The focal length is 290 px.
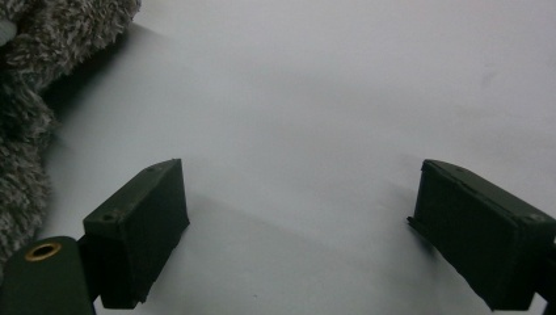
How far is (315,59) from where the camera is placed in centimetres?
13.8

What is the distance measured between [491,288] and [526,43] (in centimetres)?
13.6

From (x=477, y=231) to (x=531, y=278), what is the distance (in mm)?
12

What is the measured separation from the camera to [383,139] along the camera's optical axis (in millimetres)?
118

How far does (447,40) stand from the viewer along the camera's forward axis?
14.2cm

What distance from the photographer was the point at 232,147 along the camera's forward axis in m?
0.118

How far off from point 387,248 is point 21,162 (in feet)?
0.448

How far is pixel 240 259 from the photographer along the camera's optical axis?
99 millimetres

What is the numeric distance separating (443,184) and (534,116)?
0.267ft

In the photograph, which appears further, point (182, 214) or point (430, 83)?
point (430, 83)

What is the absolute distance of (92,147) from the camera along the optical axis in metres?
0.121

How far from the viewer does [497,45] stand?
0.140m

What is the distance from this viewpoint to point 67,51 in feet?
0.375

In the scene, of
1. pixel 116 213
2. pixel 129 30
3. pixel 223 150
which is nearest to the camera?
pixel 116 213

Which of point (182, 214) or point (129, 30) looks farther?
point (129, 30)

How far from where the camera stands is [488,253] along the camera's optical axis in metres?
0.064

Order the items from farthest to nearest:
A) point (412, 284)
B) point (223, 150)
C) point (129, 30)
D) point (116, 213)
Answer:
1. point (129, 30)
2. point (223, 150)
3. point (412, 284)
4. point (116, 213)

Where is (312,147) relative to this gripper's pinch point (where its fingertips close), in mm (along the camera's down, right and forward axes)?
(-10, 6, 5)

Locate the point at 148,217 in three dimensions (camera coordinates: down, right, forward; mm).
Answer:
(15, -31, 69)

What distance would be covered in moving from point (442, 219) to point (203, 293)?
7.7 cm

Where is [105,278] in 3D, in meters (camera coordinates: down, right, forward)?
(0.026, -0.037, 0.061)

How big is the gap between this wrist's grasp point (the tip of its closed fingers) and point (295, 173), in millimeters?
2

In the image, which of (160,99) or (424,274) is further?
(160,99)

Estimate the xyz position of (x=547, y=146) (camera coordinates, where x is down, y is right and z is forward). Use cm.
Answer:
(-0.4, 10.8, 11.4)

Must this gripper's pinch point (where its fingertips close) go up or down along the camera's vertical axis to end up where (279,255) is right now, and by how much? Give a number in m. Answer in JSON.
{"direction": "down", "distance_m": 0.028}

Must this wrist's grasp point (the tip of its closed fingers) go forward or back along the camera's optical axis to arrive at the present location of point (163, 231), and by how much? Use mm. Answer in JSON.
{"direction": "back", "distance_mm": 36}

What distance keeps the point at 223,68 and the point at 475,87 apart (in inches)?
4.58
